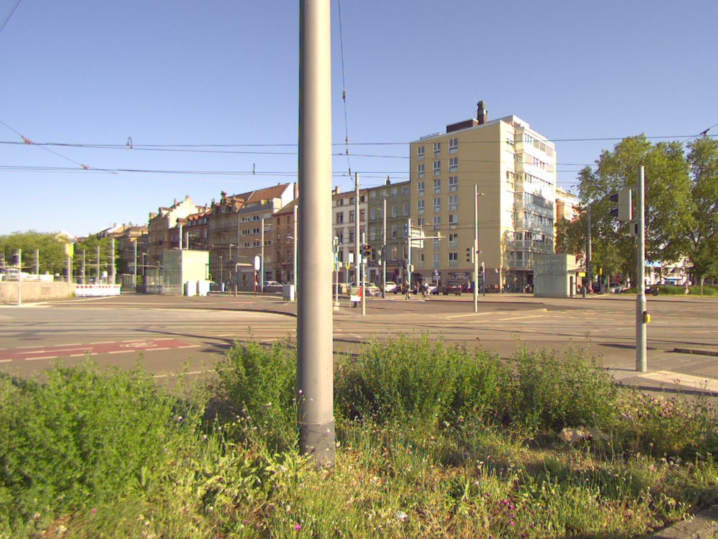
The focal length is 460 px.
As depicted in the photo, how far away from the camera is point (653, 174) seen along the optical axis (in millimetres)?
51952

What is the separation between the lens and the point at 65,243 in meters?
39.9

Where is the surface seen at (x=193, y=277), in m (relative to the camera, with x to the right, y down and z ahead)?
(-15.58, 0.69, 44.18)

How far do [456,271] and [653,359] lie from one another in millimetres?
58738

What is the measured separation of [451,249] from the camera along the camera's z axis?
67.6 metres

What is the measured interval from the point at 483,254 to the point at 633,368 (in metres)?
57.3

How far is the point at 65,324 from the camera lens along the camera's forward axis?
1544 cm

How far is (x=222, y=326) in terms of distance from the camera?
574 inches

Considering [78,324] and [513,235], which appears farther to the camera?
[513,235]

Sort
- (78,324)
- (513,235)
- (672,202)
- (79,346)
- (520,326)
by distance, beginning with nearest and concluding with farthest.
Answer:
(79,346), (520,326), (78,324), (672,202), (513,235)

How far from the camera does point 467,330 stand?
13583 mm

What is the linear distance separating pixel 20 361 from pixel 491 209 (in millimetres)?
60379

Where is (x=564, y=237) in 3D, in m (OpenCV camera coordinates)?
(27.46, -4.11, 60.28)

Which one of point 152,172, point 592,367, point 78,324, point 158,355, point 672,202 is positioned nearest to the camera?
point 592,367

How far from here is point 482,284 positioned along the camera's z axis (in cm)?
6322

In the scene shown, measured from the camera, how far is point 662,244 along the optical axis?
64.9m

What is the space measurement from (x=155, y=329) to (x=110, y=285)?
38675 millimetres

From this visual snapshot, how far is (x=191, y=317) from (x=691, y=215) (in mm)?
63355

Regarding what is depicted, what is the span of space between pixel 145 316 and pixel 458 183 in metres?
55.1

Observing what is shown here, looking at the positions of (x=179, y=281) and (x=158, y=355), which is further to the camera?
(x=179, y=281)

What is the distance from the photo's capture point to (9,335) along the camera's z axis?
12.4 meters

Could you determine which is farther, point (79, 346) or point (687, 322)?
point (687, 322)

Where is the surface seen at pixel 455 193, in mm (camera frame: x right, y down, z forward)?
(14215, -10716, 66971)
